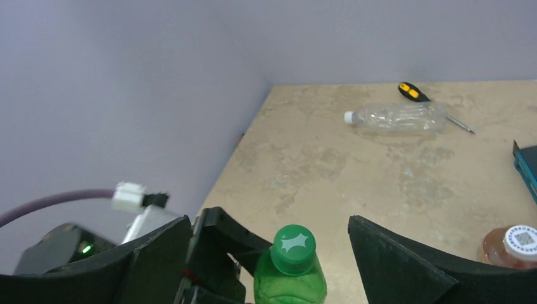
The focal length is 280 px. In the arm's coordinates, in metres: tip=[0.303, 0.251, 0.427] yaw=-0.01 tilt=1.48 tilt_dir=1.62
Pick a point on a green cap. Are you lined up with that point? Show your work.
Green cap: pixel (293, 247)
Spot straight below the gripper: (311, 254)
Error right in the picture ≈ -0.010 m
Error up in the picture ≈ 0.006 m
Picture right, in the arm's axes = (cos(yaw), sin(yaw)) = (cos(-0.01), sin(-0.01)) = (1.000, -0.010)
Picture up, in the arm's axes = (-sin(yaw), cos(yaw)) = (0.010, 1.000)
Move = error right × picture right + error up × picture up = -0.010 × (1.000, -0.010) + 0.006 × (0.010, 1.000) = (-0.010, 0.006) m
Goal = tip + move = (0.303, 0.251) + (-0.010, 0.006) = (0.293, 0.257) m
Length of the move = √((-0.010)² + 0.006²) = 0.012 m
Lined up (within 0.02 m)? 0.012 < 0.02, so yes
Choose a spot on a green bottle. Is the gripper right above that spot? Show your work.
Green bottle: pixel (289, 282)
Spot straight below the gripper: (311, 254)
Error right in the picture ≈ -0.031 m
Error up in the picture ≈ -0.005 m
Picture right, in the arm's axes = (cos(yaw), sin(yaw)) = (cos(-0.01), sin(-0.01)) = (1.000, -0.010)
Picture up, in the arm's axes = (-sin(yaw), cos(yaw)) = (0.010, 1.000)
Move = error right × picture right + error up × picture up = -0.031 × (1.000, -0.010) + (-0.005) × (0.010, 1.000) = (-0.031, -0.005) m
Goal = tip + move = (0.303, 0.251) + (-0.031, -0.005) = (0.272, 0.246) m
Length of the move = √((-0.031)² + (-0.005)²) = 0.031 m
Lined up (within 0.02 m)? 0.031 ≥ 0.02, so no
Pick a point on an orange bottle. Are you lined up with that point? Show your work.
Orange bottle: pixel (508, 248)
Spot straight below the gripper: (311, 254)
Error right in the picture ≈ 0.132 m
Error up in the picture ≈ 0.038 m
Picture right, in the arm's axes = (cos(yaw), sin(yaw)) = (cos(-0.01), sin(-0.01)) = (1.000, -0.010)
Picture up, in the arm's axes = (-sin(yaw), cos(yaw)) = (0.010, 1.000)
Move = error right × picture right + error up × picture up = 0.132 × (1.000, -0.010) + 0.038 × (0.010, 1.000) = (0.132, 0.037) m
Goal = tip + move = (0.303, 0.251) + (0.132, 0.037) = (0.435, 0.288) m
Length of the move = √(0.132² + 0.037²) = 0.137 m
Lined up (within 0.02 m)? 0.137 ≥ 0.02, so no
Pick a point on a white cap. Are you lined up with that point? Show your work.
White cap: pixel (520, 234)
Spot straight below the gripper: (311, 254)
Error right in the picture ≈ 0.147 m
Error up in the picture ≈ 0.046 m
Picture right, in the arm's axes = (cos(yaw), sin(yaw)) = (cos(-0.01), sin(-0.01)) = (1.000, -0.010)
Picture up, in the arm's axes = (-sin(yaw), cos(yaw)) = (0.010, 1.000)
Move = error right × picture right + error up × picture up = 0.147 × (1.000, -0.010) + 0.046 × (0.010, 1.000) = (0.147, 0.045) m
Goal = tip + move = (0.303, 0.251) + (0.147, 0.045) = (0.450, 0.296) m
Length of the move = √(0.147² + 0.045²) = 0.154 m
Lined up (within 0.02 m)? 0.154 ≥ 0.02, so no
